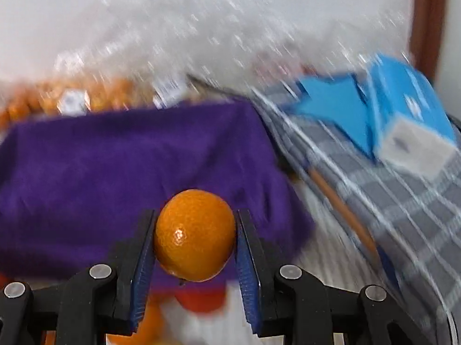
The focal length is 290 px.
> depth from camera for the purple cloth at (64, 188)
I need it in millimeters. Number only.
286
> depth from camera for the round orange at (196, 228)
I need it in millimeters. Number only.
98
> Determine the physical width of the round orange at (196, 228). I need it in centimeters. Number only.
3.0
